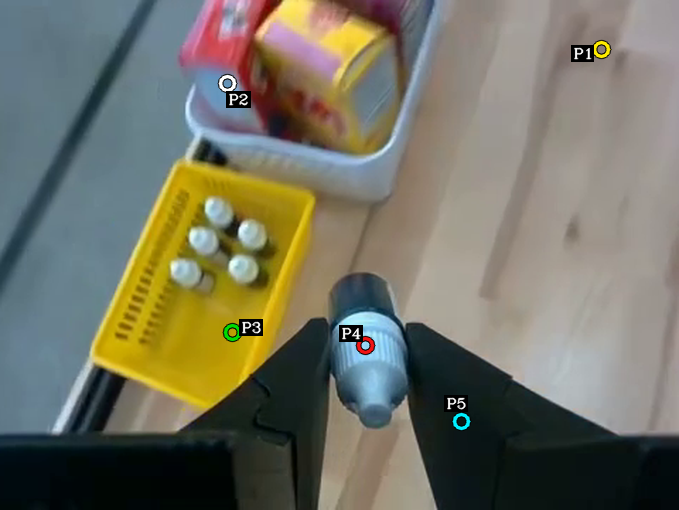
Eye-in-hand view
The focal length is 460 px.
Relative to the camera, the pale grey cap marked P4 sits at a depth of 9 cm.
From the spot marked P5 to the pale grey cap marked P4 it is 3 cm.
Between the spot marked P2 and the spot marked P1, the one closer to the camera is the spot marked P2.
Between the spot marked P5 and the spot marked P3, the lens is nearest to the spot marked P5.
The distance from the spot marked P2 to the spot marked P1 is 29 cm.
